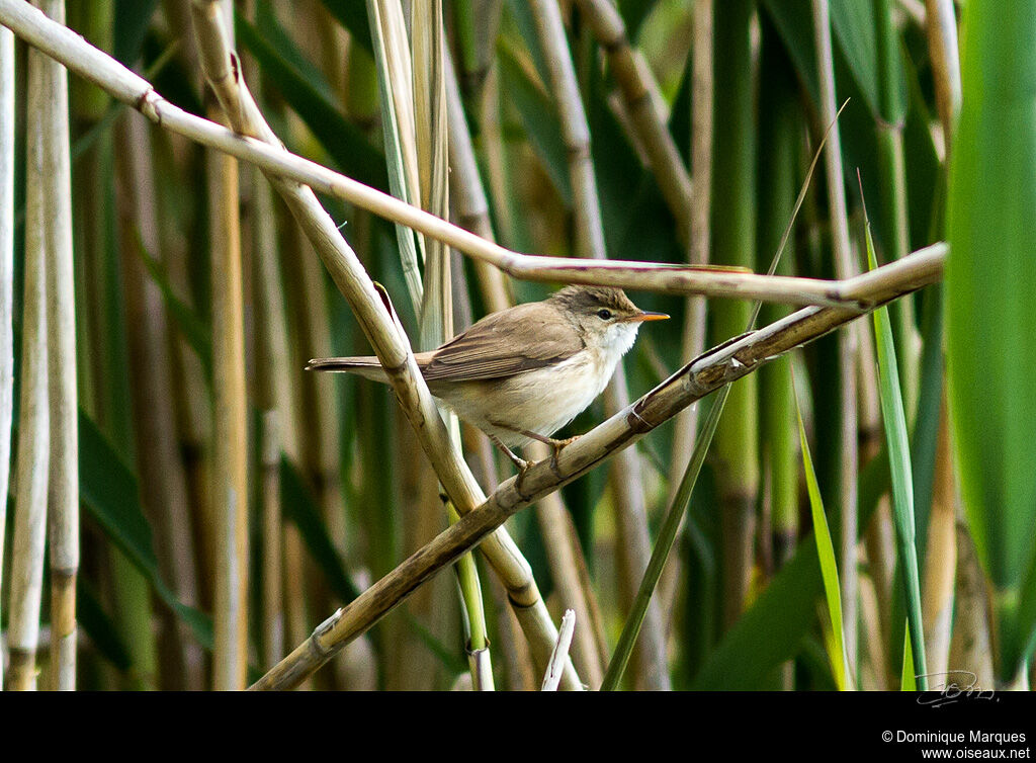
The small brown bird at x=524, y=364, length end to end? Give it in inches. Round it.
6 in
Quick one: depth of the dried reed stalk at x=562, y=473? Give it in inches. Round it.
16 in
